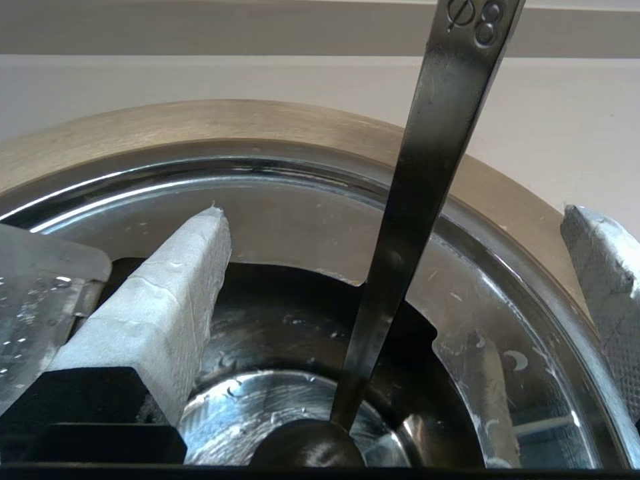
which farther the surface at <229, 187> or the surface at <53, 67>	the surface at <53, 67>
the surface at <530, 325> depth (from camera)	146 millimeters
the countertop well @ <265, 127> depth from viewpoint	199 millimeters
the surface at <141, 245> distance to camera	164 millimeters
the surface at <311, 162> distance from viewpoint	188 millimeters
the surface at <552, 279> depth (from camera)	153 millimeters
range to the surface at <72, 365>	78 millimeters
